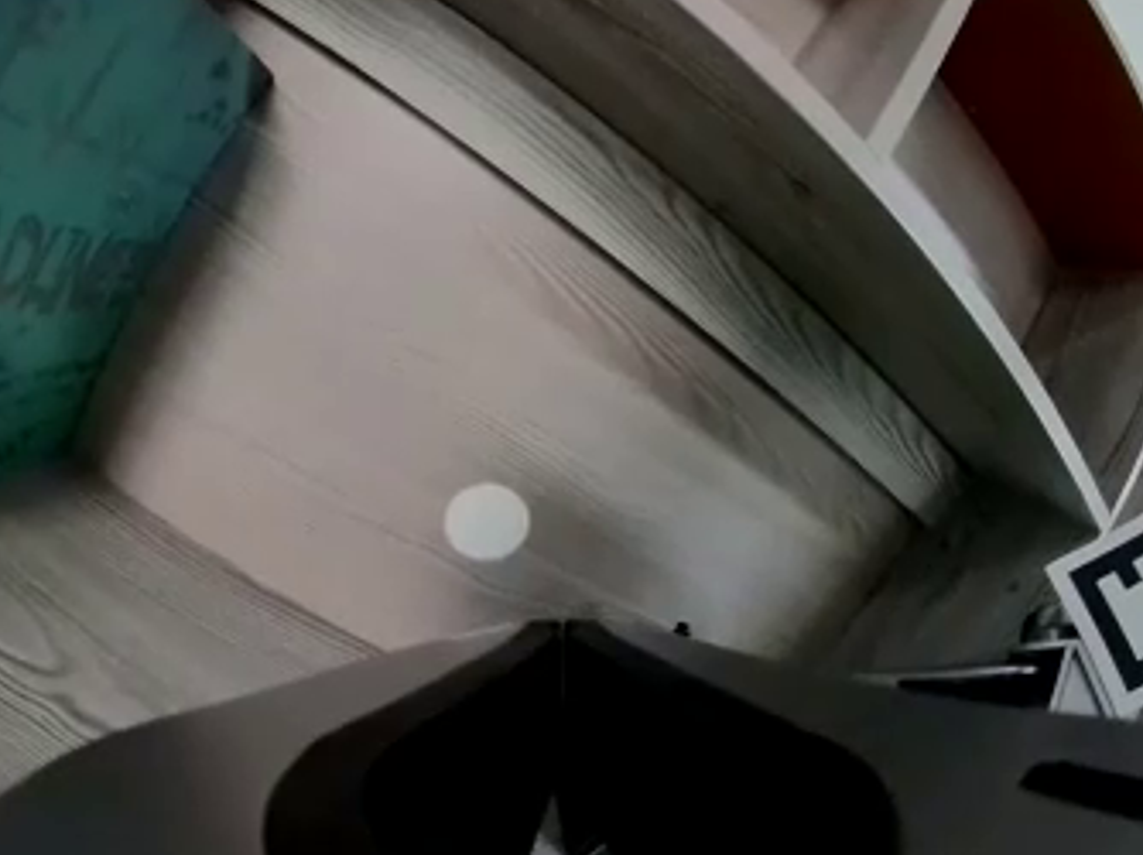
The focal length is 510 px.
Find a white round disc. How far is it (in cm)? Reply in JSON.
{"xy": [487, 521], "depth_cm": 29.5}
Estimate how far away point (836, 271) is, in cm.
22.7
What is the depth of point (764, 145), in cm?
17.6
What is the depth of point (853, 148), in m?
0.152
